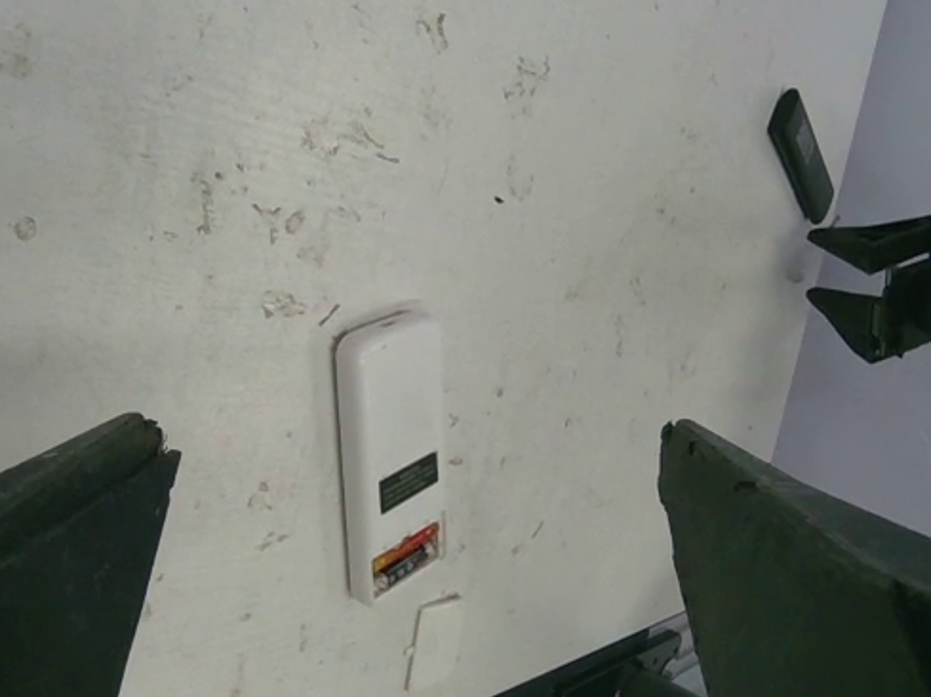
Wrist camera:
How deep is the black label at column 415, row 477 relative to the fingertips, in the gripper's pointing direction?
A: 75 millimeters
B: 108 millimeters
B
